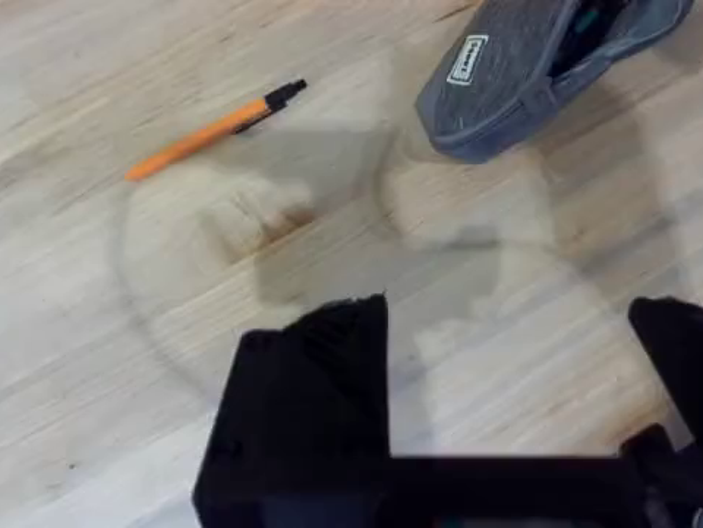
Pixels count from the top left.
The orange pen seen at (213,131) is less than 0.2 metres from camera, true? no
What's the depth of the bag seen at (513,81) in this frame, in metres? 0.346
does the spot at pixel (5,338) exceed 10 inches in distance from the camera yes
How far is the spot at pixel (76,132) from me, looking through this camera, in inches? 15.5
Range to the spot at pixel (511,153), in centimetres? 43.7
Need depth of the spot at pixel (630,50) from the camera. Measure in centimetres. 35.8
